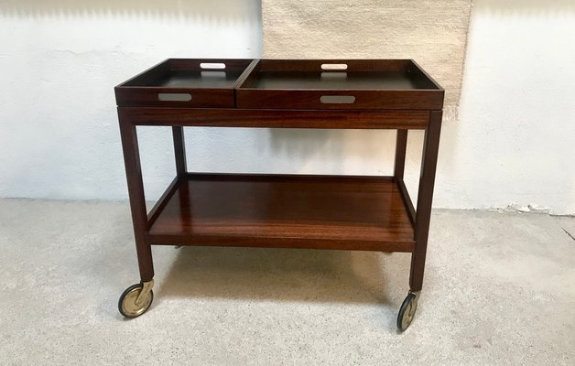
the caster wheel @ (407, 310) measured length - 0.10 metres
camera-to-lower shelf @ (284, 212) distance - 1.91 metres
